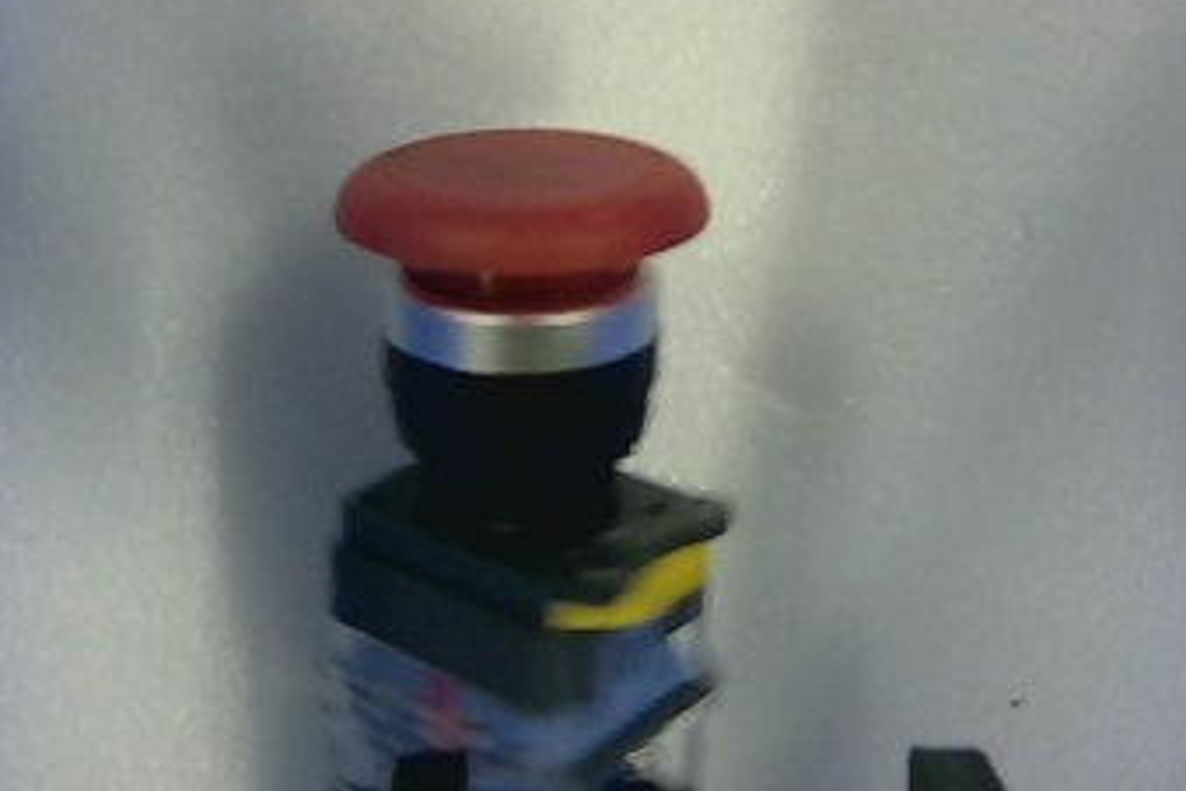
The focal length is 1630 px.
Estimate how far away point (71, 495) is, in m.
0.20
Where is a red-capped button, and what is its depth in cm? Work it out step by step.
Pixel: (502, 222)
Endpoints: (337, 220), (704, 220)
Apparent span = 704 - 337 = 367 px
Actual span ≈ 3.8 cm
Depth = focal length · actual span / apparent span = 1630 · 3.8 / 367 = 16.9 cm
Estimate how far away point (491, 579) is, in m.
0.17
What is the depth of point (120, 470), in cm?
20.3
